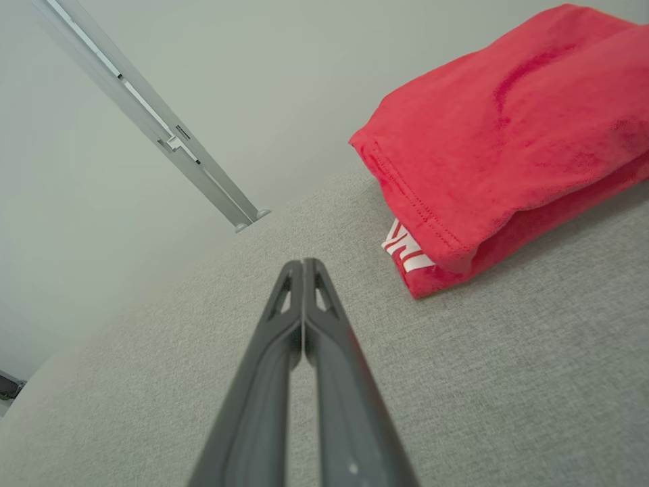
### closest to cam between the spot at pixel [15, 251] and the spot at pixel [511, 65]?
spot at pixel [511, 65]

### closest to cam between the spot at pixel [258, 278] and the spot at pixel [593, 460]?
spot at pixel [593, 460]

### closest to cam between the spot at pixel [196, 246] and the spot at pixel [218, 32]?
spot at pixel [218, 32]

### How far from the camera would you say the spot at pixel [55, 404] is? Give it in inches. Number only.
16.0

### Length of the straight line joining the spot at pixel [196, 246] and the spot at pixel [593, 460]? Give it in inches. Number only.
33.3

